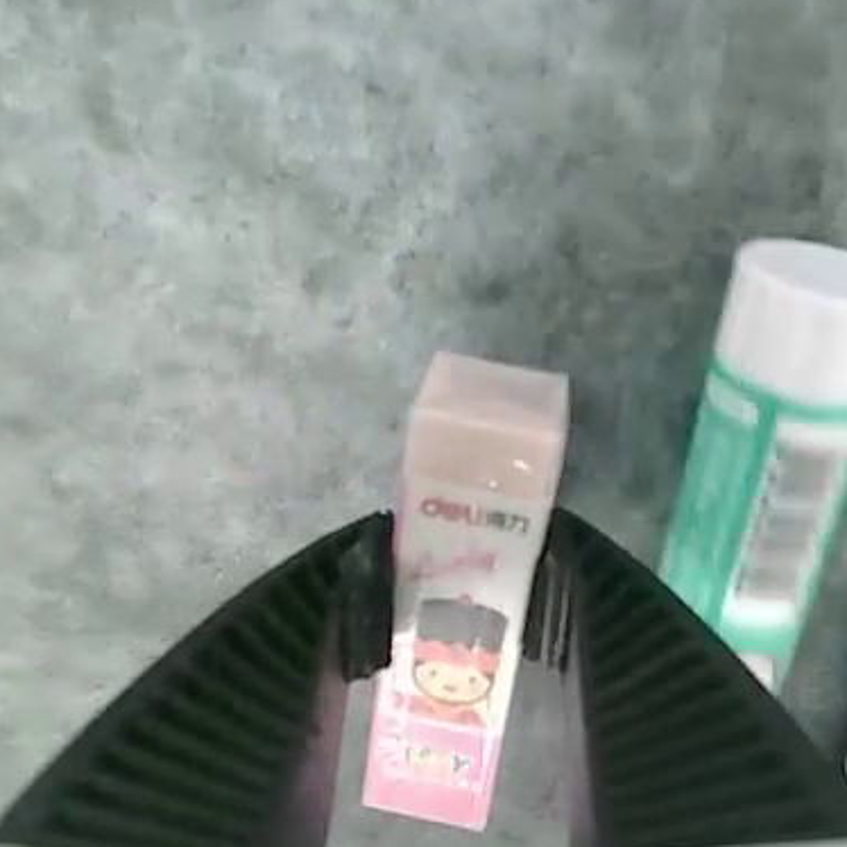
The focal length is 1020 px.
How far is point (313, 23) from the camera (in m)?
0.12
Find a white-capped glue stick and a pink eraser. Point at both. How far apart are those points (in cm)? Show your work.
White-capped glue stick: pixel (796, 435), depth ~ 11.7 cm
Pink eraser: pixel (485, 435), depth ~ 11.2 cm
Offset in the image plane ~ 3.6 cm
Depth offset = 11.7 - 11.2 = 0.5 cm
Distance = sqrt(offset in the image plane**2 + depth offset**2) = sqrt(3.6**2 + 0.5**2) = 3.6 cm
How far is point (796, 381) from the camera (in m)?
0.12
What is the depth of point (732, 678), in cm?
9.9
